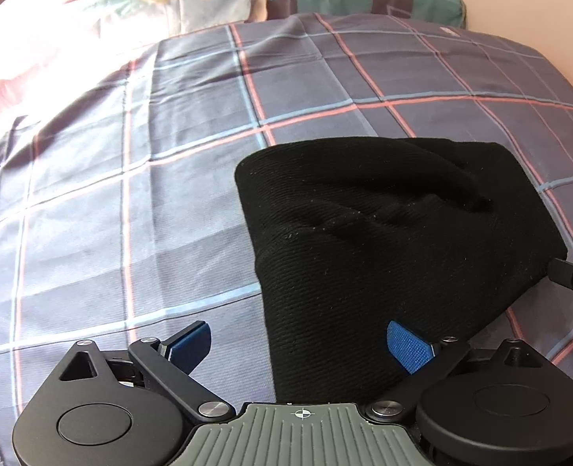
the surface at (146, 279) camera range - 220 millimetres
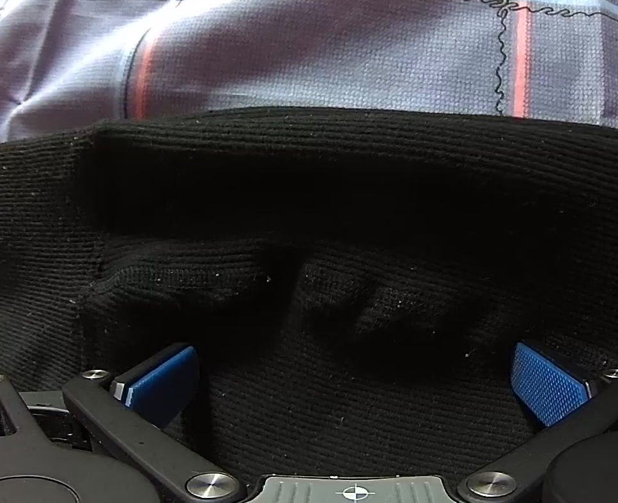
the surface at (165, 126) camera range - 146 millimetres
